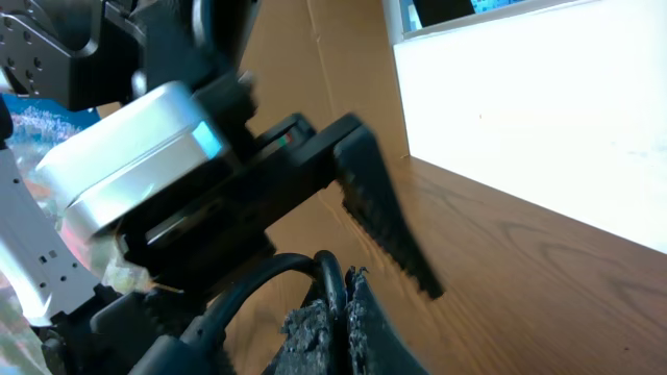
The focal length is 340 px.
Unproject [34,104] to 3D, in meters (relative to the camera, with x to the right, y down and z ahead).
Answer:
(-0.718, -0.197, 0.812)

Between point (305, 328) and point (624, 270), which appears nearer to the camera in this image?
point (305, 328)

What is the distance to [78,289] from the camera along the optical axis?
15.67 inches

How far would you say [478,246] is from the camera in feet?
1.927

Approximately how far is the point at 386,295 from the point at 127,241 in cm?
45.5

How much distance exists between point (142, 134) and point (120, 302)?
0.081 m

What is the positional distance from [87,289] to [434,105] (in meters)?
0.838

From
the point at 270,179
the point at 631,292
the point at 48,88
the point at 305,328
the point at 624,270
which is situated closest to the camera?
the point at 305,328

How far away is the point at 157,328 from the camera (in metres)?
0.126

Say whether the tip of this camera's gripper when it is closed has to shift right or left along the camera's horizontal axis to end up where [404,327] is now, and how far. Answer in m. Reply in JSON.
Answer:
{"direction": "right", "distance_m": 0.102}

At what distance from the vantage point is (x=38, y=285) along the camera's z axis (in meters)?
0.365

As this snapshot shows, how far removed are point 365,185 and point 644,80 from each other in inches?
20.13

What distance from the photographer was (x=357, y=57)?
0.985 m

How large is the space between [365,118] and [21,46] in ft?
2.994

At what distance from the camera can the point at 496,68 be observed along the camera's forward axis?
66.7 cm

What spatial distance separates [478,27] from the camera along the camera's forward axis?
68.2cm

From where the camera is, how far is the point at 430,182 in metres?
0.882

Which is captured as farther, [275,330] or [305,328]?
[275,330]

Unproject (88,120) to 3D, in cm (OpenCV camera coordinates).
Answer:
(-61.9, -16.7, 85.4)

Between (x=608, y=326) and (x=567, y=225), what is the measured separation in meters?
0.230

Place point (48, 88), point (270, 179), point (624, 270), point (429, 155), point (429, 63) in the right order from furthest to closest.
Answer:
point (429, 155)
point (429, 63)
point (624, 270)
point (48, 88)
point (270, 179)

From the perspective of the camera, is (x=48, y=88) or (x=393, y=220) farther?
(x=48, y=88)

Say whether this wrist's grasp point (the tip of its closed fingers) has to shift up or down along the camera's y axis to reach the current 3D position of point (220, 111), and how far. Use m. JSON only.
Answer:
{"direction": "up", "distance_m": 0.056}

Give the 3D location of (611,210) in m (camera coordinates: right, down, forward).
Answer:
(0.444, 0.040, 0.530)

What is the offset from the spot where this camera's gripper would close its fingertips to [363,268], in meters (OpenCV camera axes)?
(0.059, 0.113, 0.512)

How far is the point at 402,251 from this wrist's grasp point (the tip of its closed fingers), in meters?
0.062

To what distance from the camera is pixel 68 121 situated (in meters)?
0.842
